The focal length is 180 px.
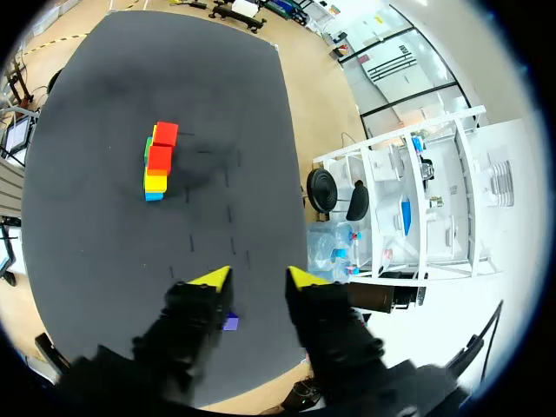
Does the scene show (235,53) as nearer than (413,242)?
Yes

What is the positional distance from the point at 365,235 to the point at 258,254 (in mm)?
1408

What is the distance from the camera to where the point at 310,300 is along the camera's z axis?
73 millimetres

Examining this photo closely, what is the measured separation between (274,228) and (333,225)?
3.327 ft

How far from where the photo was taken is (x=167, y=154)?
0.633 feet

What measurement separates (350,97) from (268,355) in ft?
12.080

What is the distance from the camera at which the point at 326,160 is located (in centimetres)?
163.7

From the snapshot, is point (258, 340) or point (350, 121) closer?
point (258, 340)

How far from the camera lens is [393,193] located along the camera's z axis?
137.5cm

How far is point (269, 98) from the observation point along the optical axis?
0.469 meters

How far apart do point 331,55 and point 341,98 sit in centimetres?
141.1

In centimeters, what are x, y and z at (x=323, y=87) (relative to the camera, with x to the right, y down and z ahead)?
(83.4, -166.4, 218.2)

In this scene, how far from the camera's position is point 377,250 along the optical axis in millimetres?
1204

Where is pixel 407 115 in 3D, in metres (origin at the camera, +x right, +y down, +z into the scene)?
(2.346, -1.443, 2.093)

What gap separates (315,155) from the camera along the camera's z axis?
1.783 metres

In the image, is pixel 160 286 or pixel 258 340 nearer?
pixel 160 286

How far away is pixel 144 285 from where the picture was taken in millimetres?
243
